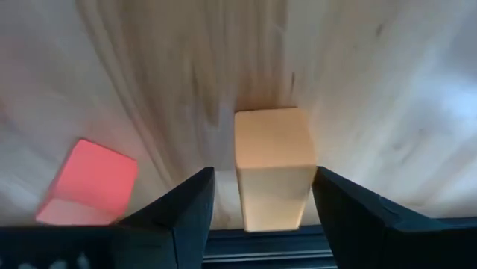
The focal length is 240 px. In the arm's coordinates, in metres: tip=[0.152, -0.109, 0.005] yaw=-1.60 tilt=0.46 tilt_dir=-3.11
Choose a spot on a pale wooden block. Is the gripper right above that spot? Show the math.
Pale wooden block: at (272, 175)
Spot straight below the gripper: (266, 176)
Error right in the image ≈ 0.000 m
Error up in the image ≈ 0.017 m
Image right, in the arm's axes = (cos(yaw), sin(yaw)) = (cos(-1.60), sin(-1.60)) = (-0.029, -1.000)
Image up, in the arm's axes = (-sin(yaw), cos(yaw)) = (1.000, -0.029)
Move = error right × image right + error up × image up = 0.000 × (-0.029, -1.000) + 0.017 × (1.000, -0.029) = (0.017, 0.000) m
Target = tip + move = (0.152, -0.109) + (0.017, 0.000) = (0.169, -0.109) m
Distance to move = √(0.017² + 0.000²) = 0.017 m
Lined up (within 0.02 m)? 0.017 < 0.02, so yes
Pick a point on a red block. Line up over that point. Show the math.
Red block: at (88, 183)
Spot straight below the gripper: (266, 176)
Error right in the image ≈ -0.078 m
Error up in the image ≈ 0.002 m
Image right, in the arm's axes = (cos(yaw), sin(yaw)) = (cos(-1.60), sin(-1.60)) = (-0.029, -1.000)
Image up, in the arm's axes = (-sin(yaw), cos(yaw)) = (1.000, -0.029)
Move = error right × image right + error up × image up = -0.078 × (-0.029, -1.000) + 0.002 × (1.000, -0.029) = (0.004, 0.078) m
Target = tip + move = (0.152, -0.109) + (0.004, 0.078) = (0.156, -0.031) m
Distance to move = √(0.004² + 0.078²) = 0.078 m
Lined up to begin with (within 0.02 m)? 0.078 ≥ 0.02, so no
